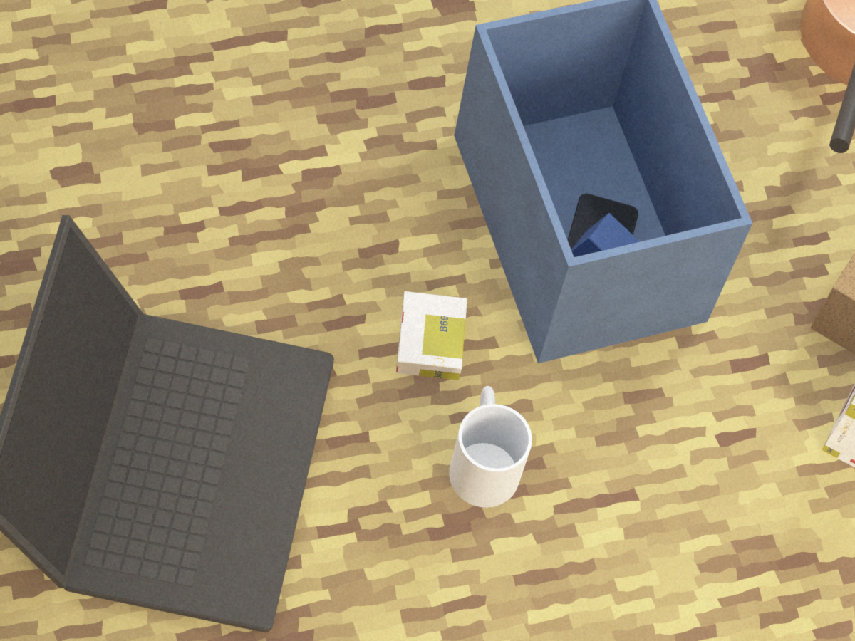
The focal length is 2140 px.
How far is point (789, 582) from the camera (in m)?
2.239
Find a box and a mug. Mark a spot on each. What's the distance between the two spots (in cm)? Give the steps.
Box: at (432, 335), depth ≈ 229.9 cm
Mug: at (489, 453), depth ≈ 227.0 cm
Offset across the image ≈ 13.9 cm
Depth offset = 229.9 - 227.0 = 2.9 cm
Distance = √(offset across the image² + depth offset²) = √(13.9² + 2.9²) = 14.2 cm
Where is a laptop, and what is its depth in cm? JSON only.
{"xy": [154, 449], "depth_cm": 222.7}
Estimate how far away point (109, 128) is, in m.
2.414
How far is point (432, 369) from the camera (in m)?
2.292
